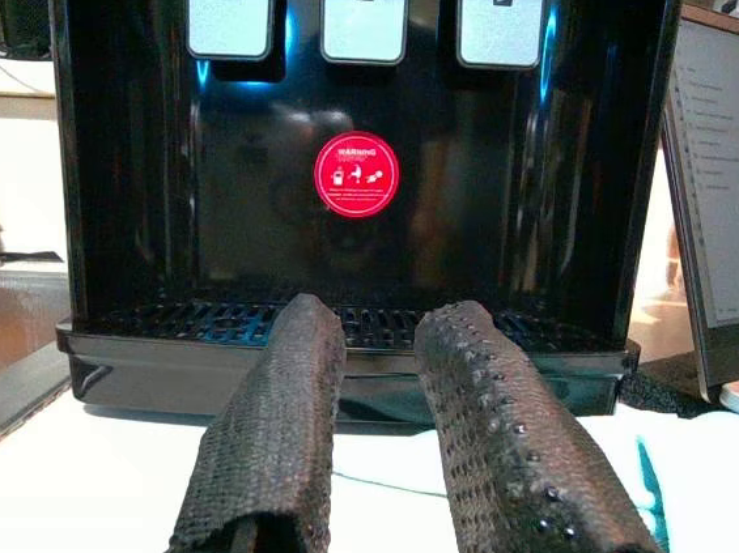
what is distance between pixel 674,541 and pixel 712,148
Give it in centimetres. 22.7 centimetres
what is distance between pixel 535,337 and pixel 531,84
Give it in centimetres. 13.5 centimetres
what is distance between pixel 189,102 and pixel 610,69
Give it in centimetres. 21.9 centimetres
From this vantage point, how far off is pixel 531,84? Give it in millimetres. 278 millimetres
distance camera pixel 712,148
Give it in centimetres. 30.3 centimetres
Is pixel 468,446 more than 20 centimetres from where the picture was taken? no
